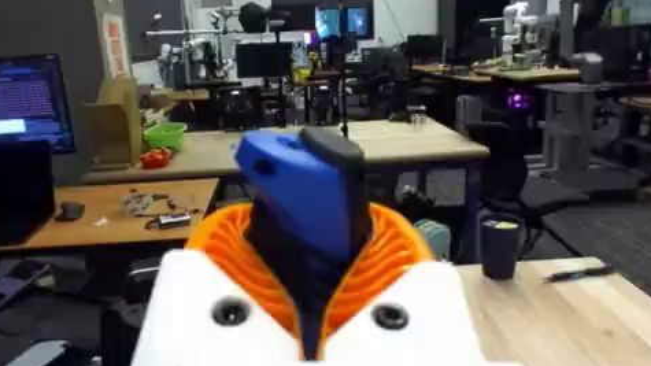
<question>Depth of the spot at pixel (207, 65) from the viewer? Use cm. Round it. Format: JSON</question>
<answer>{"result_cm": 503}</answer>
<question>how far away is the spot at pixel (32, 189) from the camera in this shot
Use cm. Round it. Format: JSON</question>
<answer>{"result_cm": 162}</answer>
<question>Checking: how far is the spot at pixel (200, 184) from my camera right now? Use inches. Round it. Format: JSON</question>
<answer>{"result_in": 77}</answer>
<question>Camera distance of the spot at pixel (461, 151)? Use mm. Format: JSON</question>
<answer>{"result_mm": 2218}</answer>
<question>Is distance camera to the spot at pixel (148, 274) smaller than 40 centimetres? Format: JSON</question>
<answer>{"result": true}</answer>
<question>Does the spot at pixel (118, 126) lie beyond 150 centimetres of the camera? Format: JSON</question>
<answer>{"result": true}</answer>
